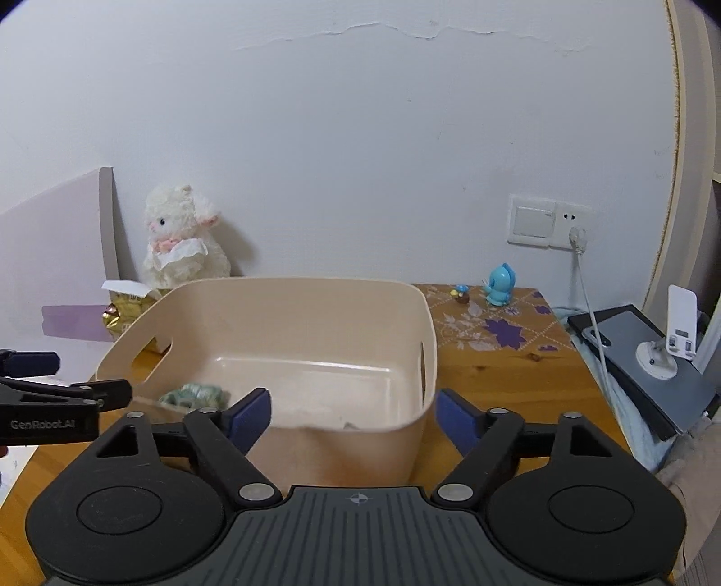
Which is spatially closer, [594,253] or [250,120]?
[250,120]

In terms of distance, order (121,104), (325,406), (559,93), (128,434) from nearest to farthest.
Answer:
1. (128,434)
2. (325,406)
3. (559,93)
4. (121,104)

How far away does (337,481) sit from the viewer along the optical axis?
23.7cm

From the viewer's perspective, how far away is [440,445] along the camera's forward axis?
1.041ft

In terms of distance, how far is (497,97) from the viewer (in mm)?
429

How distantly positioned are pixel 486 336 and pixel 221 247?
1.666 ft

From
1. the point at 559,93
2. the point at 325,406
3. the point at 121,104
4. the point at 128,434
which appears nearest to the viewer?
the point at 128,434

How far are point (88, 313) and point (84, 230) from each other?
0.197 metres

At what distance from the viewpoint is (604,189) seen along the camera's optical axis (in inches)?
18.85

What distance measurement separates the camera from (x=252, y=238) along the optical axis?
23.72 inches

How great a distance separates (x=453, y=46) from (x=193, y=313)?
554mm

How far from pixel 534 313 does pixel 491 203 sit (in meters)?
0.202

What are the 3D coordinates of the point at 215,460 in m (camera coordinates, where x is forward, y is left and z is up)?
(0.067, 0.033, -0.033)

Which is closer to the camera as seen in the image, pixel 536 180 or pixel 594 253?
pixel 536 180

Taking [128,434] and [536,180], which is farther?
[536,180]

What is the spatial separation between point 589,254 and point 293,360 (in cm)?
58.5

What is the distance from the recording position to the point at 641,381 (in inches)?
15.82

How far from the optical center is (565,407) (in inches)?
13.42

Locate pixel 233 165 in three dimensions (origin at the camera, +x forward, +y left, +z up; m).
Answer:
(0.529, 0.225, 0.268)

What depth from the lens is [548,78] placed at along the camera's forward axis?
0.392 metres

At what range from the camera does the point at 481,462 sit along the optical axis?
6.8 centimetres

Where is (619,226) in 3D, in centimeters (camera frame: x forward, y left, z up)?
(50.8, -52.0, 18.0)

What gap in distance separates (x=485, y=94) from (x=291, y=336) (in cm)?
47.7
